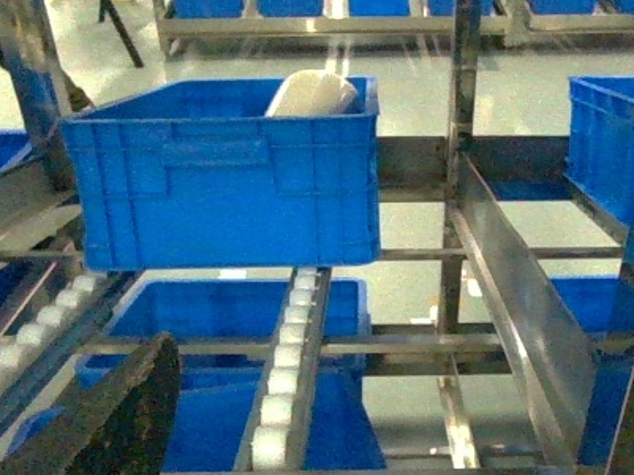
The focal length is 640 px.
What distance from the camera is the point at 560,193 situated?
3.444 feet

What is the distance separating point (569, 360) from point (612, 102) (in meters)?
0.461

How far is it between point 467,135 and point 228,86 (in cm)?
38.6

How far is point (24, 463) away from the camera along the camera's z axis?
3.02 inches

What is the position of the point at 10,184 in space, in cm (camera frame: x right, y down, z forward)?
(-43.9, -7.8, 97.8)

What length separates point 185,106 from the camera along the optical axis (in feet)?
3.276

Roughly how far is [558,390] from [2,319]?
77.6cm

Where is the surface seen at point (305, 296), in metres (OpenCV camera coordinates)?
(-0.010, 0.059, 0.654)

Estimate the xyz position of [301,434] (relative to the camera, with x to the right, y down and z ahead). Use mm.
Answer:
(-11, 145, 482)

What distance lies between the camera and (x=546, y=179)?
3.415 ft

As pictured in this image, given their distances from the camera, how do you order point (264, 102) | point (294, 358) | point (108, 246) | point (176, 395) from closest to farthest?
point (176, 395) < point (294, 358) < point (108, 246) < point (264, 102)

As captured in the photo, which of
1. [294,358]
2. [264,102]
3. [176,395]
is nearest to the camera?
[176,395]

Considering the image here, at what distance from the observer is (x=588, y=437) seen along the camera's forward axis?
367mm

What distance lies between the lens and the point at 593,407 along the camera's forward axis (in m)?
0.356

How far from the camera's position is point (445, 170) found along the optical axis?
1.065 metres

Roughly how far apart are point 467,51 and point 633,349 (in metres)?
0.730

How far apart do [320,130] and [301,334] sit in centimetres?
20.0

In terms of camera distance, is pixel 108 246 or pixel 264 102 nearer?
pixel 108 246

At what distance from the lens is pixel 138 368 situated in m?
0.091

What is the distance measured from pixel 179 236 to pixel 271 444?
303mm

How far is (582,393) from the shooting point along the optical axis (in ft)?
1.484

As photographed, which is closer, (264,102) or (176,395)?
(176,395)

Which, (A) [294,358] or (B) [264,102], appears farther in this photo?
(B) [264,102]
